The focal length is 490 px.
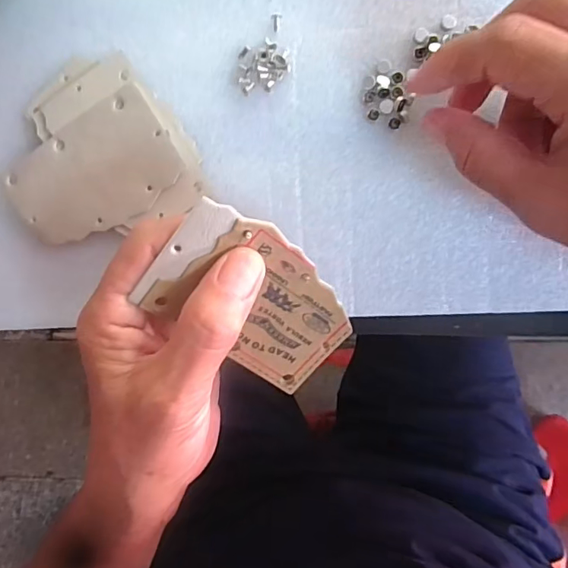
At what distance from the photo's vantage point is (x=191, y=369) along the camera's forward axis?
0.569 feet

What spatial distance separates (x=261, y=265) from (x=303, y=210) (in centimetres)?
7.1

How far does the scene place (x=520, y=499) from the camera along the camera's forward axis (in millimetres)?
425

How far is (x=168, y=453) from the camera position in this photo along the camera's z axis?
185 millimetres

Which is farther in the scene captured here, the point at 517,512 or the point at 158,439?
the point at 517,512

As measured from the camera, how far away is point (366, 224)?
0.808 feet

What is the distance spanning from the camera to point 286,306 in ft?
0.66

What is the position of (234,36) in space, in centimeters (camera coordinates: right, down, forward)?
(-2.5, -12.4, 24.7)

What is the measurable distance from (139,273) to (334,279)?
0.331ft

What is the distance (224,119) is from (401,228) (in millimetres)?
103

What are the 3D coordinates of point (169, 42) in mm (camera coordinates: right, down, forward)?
(-58, -122, 247)

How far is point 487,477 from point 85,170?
0.39 meters

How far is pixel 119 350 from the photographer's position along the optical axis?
18.5 cm

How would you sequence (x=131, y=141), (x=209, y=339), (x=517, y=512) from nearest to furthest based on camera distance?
1. (x=209, y=339)
2. (x=131, y=141)
3. (x=517, y=512)

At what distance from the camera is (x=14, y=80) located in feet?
0.81

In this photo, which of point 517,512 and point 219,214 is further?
point 517,512

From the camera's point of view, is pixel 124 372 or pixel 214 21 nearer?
pixel 124 372

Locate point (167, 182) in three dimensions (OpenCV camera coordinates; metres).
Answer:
(-0.058, -0.050, 0.239)

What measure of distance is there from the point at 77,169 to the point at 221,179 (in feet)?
0.24

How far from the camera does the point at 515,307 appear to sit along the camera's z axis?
244 mm

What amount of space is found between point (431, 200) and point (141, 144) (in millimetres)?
144

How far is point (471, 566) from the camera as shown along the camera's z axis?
0.34 metres

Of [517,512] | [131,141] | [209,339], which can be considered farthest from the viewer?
[517,512]
